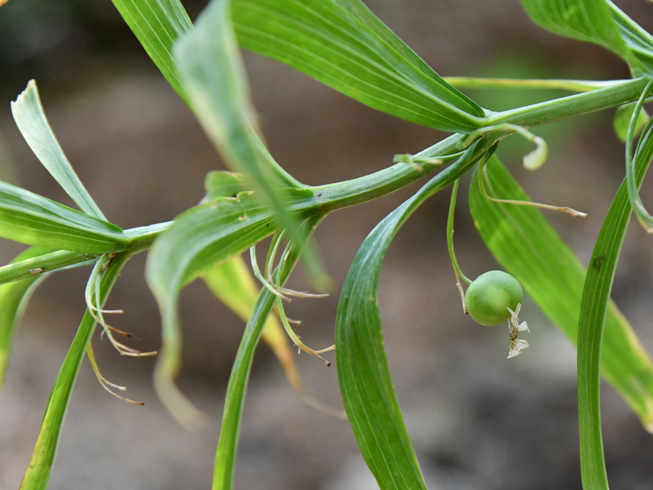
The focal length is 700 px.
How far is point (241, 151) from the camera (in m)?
0.059
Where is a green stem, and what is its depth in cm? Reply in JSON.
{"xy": [631, 160], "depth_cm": 9.0}
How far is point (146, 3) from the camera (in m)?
0.105
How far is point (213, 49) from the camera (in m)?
0.061
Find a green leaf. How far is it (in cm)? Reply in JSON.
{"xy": [601, 304], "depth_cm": 10.9}
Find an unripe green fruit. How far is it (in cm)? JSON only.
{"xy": [493, 297], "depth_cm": 10.4}
